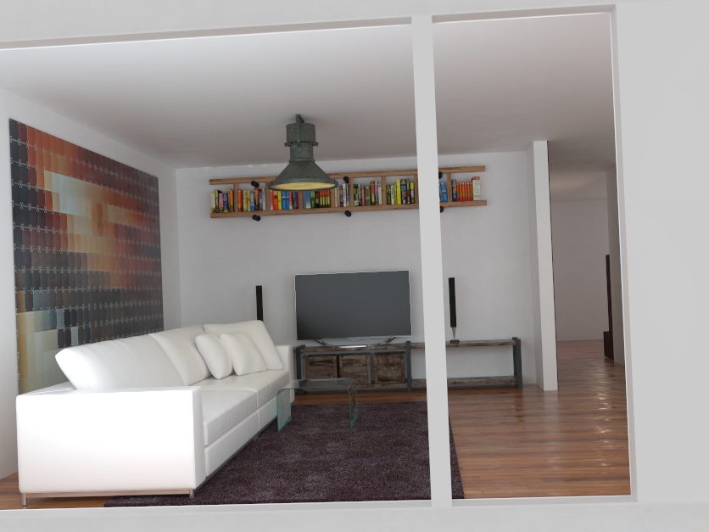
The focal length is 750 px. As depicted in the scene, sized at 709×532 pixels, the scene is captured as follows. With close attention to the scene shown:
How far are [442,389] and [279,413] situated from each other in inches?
115

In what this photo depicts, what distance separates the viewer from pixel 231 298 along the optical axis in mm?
8343

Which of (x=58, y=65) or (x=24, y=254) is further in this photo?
(x=24, y=254)

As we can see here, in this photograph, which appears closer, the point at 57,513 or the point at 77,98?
the point at 57,513

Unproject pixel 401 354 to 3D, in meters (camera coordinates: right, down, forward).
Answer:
(0.49, 0.92, 7.86)

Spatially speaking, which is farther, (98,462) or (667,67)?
(98,462)

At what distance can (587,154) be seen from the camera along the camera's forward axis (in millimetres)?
8470

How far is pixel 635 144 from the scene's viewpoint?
3.12m

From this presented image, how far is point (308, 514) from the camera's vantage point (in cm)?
331

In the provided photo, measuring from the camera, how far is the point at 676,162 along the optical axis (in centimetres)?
310

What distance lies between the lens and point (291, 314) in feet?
27.1

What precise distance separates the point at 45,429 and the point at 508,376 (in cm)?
513

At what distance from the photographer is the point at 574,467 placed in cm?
438

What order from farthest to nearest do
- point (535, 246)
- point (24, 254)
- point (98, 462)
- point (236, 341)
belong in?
1. point (535, 246)
2. point (236, 341)
3. point (24, 254)
4. point (98, 462)

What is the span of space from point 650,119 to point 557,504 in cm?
166

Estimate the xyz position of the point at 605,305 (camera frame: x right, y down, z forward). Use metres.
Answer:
(4.51, 0.70, 13.38)

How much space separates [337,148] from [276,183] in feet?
5.91

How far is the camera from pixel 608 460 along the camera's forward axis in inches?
177

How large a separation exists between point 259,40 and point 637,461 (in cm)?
291

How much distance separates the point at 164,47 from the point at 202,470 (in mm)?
2370

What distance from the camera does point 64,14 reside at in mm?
3467

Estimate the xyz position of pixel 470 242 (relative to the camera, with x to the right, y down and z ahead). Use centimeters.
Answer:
(125, -26, 811)

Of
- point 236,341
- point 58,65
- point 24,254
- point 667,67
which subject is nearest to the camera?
point 667,67
